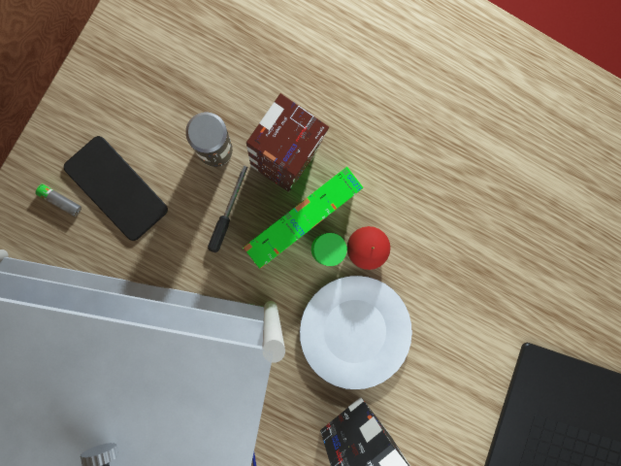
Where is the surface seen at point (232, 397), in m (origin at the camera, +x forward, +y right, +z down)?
(0.486, -0.068, 0.143)

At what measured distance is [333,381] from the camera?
845 mm

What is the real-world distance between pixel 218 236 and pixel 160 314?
0.670 feet

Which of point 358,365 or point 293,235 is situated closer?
point 293,235

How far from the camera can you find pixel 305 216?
0.774 metres

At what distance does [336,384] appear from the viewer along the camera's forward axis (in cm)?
84.4

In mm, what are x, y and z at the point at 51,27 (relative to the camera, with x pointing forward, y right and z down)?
(978, -453, -359)

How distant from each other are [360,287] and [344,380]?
0.141 m

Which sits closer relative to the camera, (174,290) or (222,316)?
(222,316)

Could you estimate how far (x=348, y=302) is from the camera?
861 mm

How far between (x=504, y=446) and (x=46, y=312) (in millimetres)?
704

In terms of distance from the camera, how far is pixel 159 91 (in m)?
0.851

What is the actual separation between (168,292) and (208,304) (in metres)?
0.061

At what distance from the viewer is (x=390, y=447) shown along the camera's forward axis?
0.654m

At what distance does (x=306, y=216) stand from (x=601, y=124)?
517 mm

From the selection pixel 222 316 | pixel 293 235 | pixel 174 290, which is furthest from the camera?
pixel 174 290

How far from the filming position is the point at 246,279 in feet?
2.800

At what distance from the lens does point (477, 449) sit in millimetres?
874

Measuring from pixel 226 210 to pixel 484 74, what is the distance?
46.3cm

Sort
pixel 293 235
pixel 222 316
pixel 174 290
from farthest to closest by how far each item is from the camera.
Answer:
pixel 174 290 → pixel 293 235 → pixel 222 316

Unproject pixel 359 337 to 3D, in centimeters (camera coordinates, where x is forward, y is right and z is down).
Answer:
(86.0, 7.5, 16.1)

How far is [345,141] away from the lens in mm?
872
